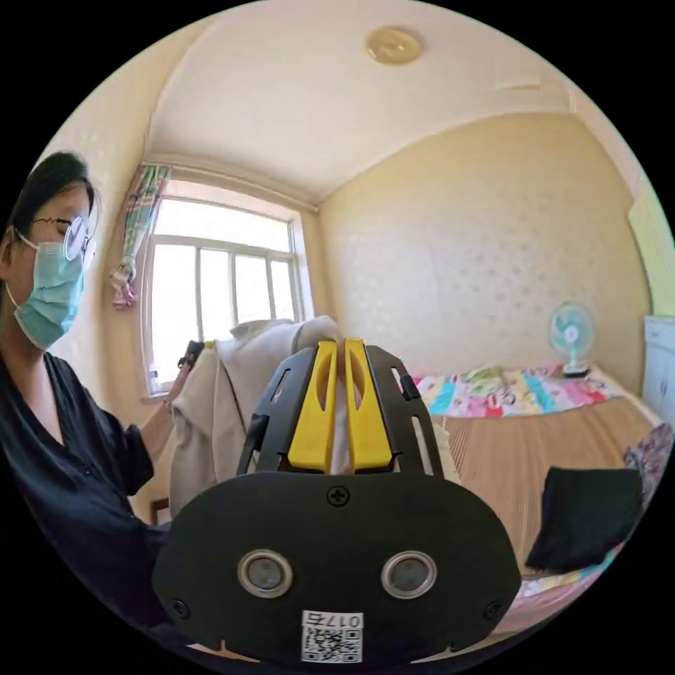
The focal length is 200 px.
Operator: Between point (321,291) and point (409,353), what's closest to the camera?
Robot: It looks like point (409,353) is nearer.
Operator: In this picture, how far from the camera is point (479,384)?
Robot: I'd say 1.21 metres.
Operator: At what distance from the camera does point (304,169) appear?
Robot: Approximately 1.85 metres.
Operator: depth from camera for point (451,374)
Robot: Approximately 1.67 metres.
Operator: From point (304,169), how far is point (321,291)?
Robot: They're about 1.61 metres apart.
